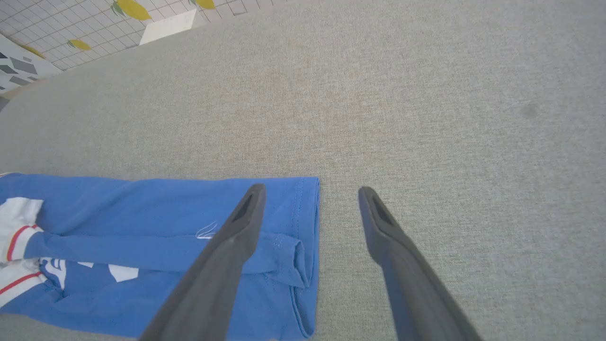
Estimate how far from the lens point (552, 312) is. Use mm. 143 mm
Estimate how far from the lens point (259, 109) is. Use mm. 252 mm
Estimate how far from the lens point (501, 134) is. Use mm. 187 mm
